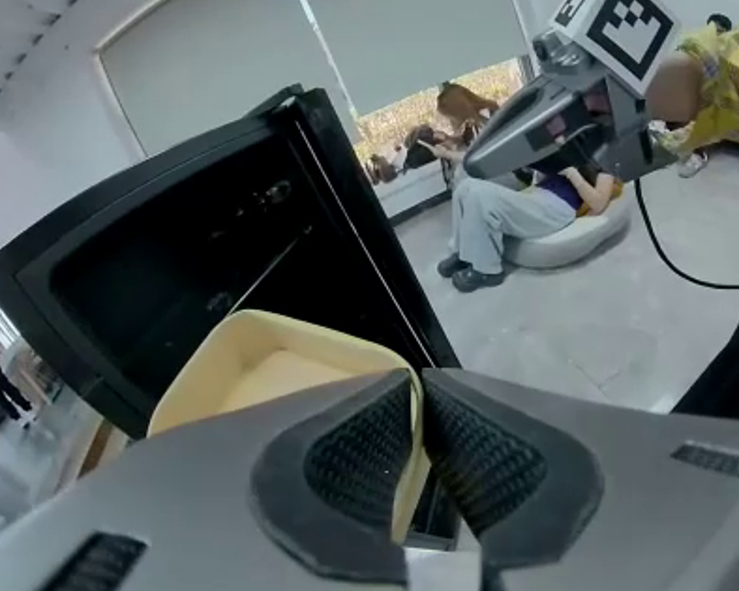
1. Need the closer of the spot at pixel (443,244) and the tan container @ (256,355) to the camera.
the tan container @ (256,355)
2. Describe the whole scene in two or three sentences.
A gripper in the foreground pinches the edge of a pale yellow container next to a black appliance with its door open. Another gripper-like device with a black-and-white square marker is at the upper right. Behind them, people sit near windows with grey shades in a room with a pale, shiny floor.
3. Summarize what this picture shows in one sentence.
A gripper holds a pale yellow container beside an open black appliance, with people seated in the room behind.
4. How far off is the spot at pixel (503,59) from whoever took this picture? A rough figure will do.
approximately 6 feet
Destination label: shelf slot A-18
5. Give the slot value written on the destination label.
The slot is A-18.
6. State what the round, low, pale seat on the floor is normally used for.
It is normally used for sitting or lounging on.
7. Range to the spot at pixel (349,19)? A rough figure will do.
approximately 5 feet
